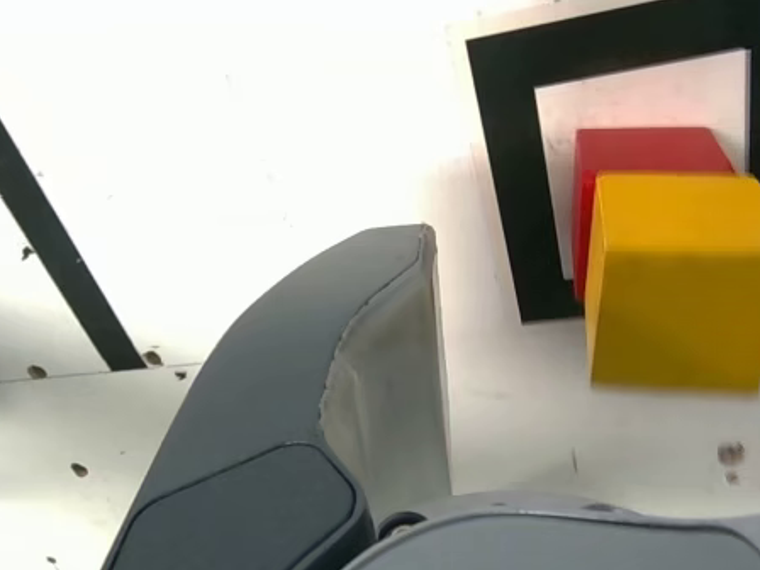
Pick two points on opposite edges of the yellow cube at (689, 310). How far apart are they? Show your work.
Physical size ≈ 5.4 cm
Edge pixels: (684, 389), (698, 173)
Size in pixels = sqrt((698 - 684)^2 + (389 - 173)^2) = 216 px
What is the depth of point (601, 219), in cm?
15.5
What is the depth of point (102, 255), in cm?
26.5
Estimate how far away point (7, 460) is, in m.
0.352
